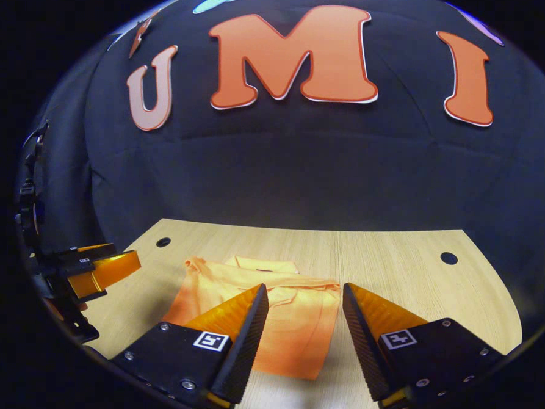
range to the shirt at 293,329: 24.8cm
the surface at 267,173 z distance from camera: 45.2cm
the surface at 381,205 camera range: 42.5cm
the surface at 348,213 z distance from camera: 46.4cm
